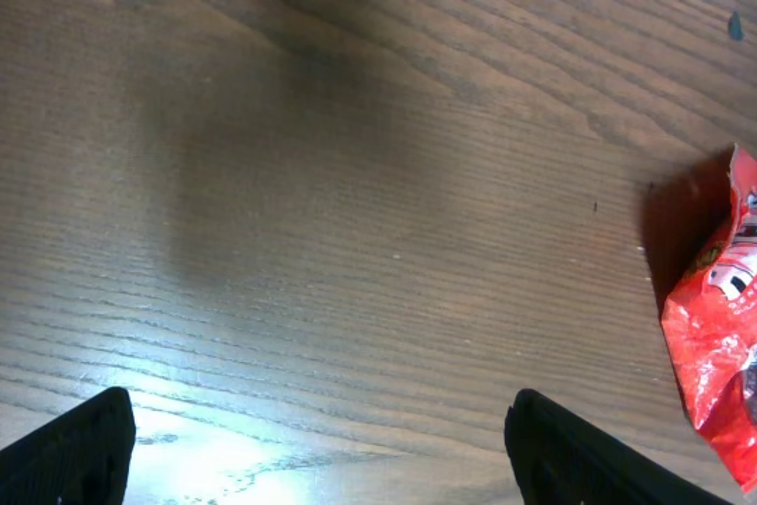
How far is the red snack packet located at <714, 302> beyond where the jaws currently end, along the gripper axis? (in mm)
The red snack packet located at <714, 302> is 134 millimetres ahead.

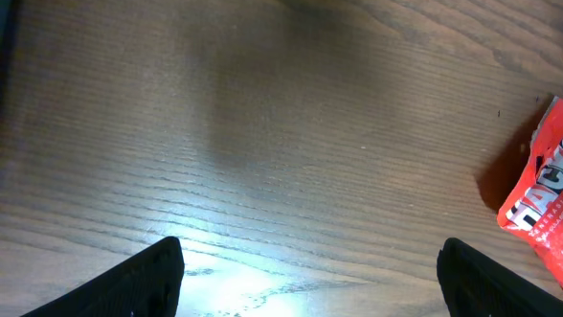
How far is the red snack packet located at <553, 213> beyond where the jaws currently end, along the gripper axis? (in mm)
The red snack packet located at <553, 213> is 107 millimetres ahead.

